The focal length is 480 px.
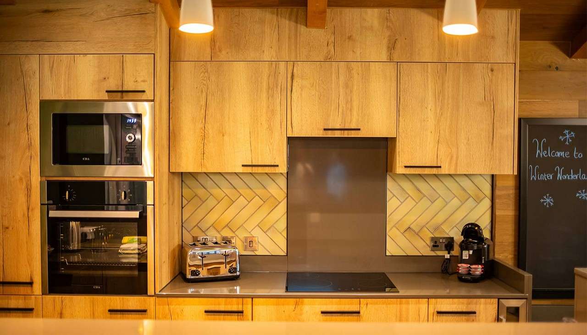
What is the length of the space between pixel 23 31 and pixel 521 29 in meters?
2.96

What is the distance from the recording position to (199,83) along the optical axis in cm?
283

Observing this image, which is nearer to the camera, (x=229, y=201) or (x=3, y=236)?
(x=3, y=236)

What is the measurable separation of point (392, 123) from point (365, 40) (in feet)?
1.68

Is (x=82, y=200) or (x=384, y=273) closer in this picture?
(x=82, y=200)

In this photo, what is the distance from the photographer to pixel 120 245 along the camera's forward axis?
104 inches

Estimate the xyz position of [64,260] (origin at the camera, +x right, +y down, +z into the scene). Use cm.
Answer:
(-126, 51, 265)

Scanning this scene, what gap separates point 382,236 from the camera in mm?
3213

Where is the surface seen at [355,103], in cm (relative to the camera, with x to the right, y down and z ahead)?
(36, -38, 283)

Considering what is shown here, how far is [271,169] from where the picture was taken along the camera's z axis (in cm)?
286

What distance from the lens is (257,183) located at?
10.5ft

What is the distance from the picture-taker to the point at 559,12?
114 inches

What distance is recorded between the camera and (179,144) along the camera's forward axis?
285 cm

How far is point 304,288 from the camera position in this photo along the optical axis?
2.75m

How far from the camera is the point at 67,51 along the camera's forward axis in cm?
262

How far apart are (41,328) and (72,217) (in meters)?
1.65

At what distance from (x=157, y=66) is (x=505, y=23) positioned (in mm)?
2007

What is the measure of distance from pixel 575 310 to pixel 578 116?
1.31 metres

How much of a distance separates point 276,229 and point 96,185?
1.18 m

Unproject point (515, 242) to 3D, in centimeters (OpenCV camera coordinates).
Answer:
(148, 50, 320)
